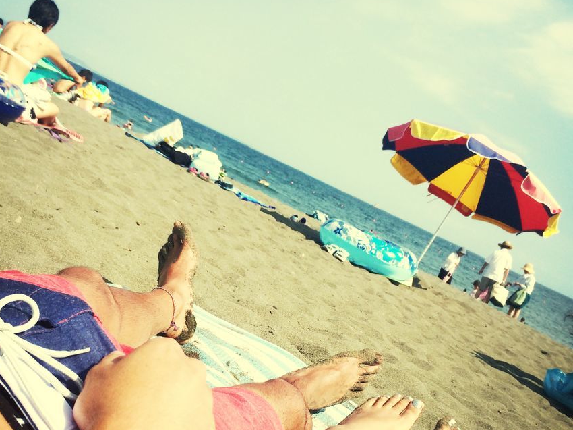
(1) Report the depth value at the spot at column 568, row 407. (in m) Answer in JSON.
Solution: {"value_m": 3.12}
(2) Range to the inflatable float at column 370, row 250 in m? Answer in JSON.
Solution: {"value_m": 4.32}
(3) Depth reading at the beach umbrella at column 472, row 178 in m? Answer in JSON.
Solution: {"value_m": 4.95}
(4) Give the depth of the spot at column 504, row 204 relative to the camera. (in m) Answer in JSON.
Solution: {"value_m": 4.74}
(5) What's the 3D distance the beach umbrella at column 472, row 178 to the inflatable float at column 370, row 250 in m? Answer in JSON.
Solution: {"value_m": 1.48}
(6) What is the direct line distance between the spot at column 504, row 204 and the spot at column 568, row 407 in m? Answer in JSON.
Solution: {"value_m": 2.22}
